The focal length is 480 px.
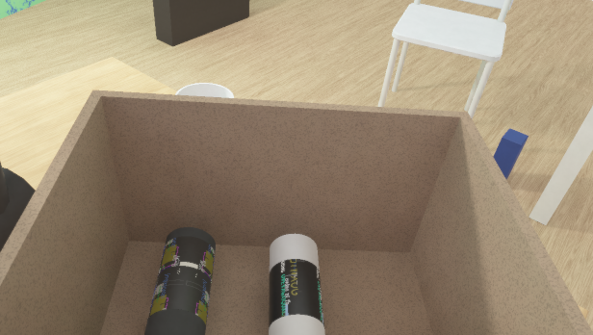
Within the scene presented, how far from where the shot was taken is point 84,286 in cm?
45.8

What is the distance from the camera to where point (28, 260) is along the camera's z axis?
0.34m

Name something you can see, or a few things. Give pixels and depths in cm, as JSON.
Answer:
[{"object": "bottle", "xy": [182, 288], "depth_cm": 50.0}]

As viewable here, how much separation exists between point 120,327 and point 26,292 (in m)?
0.20

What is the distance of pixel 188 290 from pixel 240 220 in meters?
0.13

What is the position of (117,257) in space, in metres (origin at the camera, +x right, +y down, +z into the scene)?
(-0.218, 0.109, 0.574)

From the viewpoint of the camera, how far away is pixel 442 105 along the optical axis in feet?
8.28

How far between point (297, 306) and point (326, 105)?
214 mm

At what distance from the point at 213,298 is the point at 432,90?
90.59 inches

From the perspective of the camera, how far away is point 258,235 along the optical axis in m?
0.62

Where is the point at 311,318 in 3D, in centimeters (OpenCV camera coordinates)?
(1.5, 15.6, 49.2)

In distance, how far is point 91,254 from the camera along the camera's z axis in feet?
1.57

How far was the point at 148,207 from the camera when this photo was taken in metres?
0.59

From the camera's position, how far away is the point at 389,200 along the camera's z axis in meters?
0.59

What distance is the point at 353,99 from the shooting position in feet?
8.15
